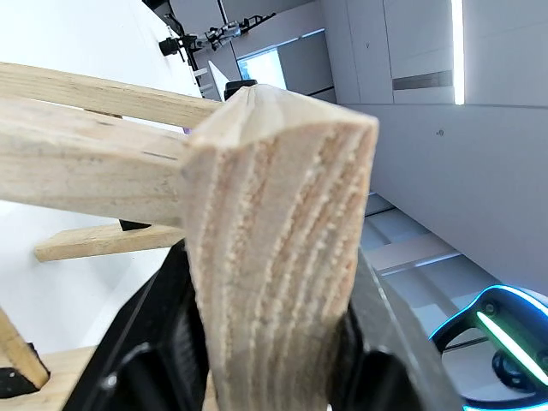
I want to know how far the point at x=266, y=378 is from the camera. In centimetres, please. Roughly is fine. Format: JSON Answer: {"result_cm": 6}
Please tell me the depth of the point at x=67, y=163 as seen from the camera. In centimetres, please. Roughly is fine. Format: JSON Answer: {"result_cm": 6}
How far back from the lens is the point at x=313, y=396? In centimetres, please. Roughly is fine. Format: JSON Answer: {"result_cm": 6}
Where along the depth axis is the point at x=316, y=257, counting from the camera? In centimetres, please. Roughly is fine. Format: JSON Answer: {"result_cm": 6}
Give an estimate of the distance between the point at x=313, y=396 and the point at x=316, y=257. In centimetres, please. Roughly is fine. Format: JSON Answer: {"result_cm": 3}
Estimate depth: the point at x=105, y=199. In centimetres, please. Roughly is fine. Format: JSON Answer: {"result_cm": 7}
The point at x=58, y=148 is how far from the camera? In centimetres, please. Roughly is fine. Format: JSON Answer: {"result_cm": 6}
